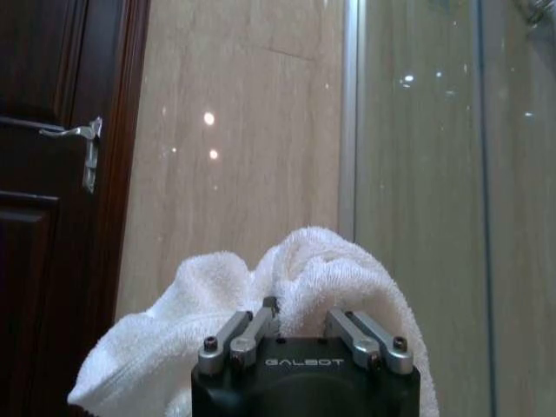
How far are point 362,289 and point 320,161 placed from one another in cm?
60.0

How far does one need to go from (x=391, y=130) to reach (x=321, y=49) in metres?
0.279

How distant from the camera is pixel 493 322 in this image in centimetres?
34.7

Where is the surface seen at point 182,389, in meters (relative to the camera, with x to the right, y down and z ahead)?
(-0.060, 0.081, 0.169)

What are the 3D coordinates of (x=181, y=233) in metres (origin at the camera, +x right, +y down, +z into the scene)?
(-0.234, 0.037, 0.656)

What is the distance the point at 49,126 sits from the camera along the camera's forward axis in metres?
0.708

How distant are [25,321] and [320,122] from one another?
810mm

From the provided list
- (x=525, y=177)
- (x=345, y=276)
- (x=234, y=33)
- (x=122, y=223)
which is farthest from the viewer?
(x=234, y=33)

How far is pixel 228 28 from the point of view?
73.9 centimetres

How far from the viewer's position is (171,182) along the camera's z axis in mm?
664

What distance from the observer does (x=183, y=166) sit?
2.211 ft

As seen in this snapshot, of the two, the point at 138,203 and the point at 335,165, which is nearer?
the point at 138,203

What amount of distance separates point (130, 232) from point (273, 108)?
414mm

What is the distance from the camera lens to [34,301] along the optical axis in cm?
66.3

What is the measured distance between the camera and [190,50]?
70.9 centimetres

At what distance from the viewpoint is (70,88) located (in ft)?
2.392

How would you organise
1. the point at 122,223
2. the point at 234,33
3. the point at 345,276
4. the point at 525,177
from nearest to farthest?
the point at 345,276 → the point at 525,177 → the point at 122,223 → the point at 234,33

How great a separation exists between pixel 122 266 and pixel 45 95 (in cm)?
41.2

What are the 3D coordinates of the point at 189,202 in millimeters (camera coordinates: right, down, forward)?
(-217, -16, 668)

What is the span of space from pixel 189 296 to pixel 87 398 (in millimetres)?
76

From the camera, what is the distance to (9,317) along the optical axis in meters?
0.650

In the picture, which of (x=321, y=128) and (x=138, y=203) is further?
(x=321, y=128)

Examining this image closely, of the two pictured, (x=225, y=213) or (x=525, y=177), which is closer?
(x=525, y=177)
